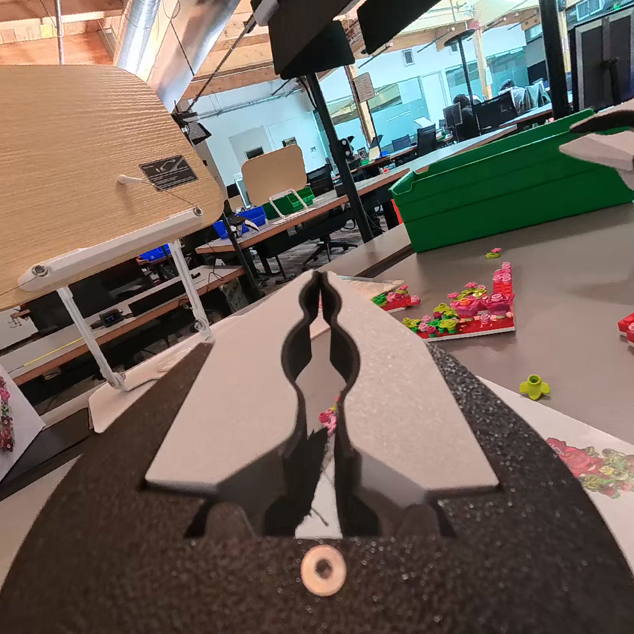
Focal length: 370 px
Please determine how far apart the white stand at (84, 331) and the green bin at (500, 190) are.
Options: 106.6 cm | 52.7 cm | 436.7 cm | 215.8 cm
52.7 cm
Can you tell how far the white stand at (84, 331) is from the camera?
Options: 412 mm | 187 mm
412 mm
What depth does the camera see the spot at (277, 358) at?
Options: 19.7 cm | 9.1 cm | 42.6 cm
9.1 cm
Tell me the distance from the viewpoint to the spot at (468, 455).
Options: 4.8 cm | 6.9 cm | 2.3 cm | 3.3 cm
6.9 cm
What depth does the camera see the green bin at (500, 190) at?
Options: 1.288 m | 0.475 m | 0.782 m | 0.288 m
0.475 m
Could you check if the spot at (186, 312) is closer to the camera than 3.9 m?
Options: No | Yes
Yes
